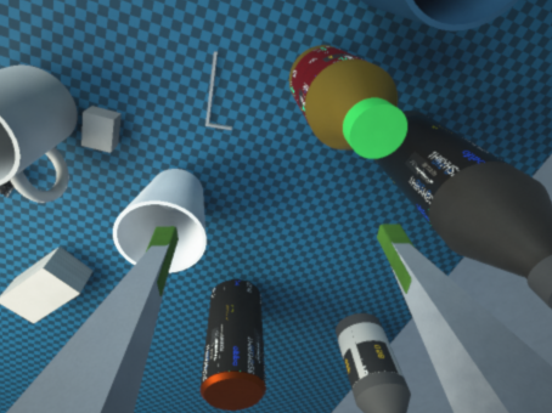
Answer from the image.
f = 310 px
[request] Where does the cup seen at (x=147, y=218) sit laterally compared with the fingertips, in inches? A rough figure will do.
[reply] Looks like 5 inches to the left.
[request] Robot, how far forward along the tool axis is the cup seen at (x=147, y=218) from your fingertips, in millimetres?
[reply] Close to 153 millimetres.
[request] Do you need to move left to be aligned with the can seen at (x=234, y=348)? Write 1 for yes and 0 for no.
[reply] 1
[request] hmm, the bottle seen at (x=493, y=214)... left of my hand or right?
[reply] Going by the photo, right.
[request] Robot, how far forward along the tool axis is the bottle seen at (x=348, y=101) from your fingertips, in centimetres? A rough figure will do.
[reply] The bottle seen at (x=348, y=101) is 7 centimetres ahead.
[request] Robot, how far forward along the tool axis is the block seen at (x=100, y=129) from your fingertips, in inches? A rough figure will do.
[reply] 7 inches along the approach axis.
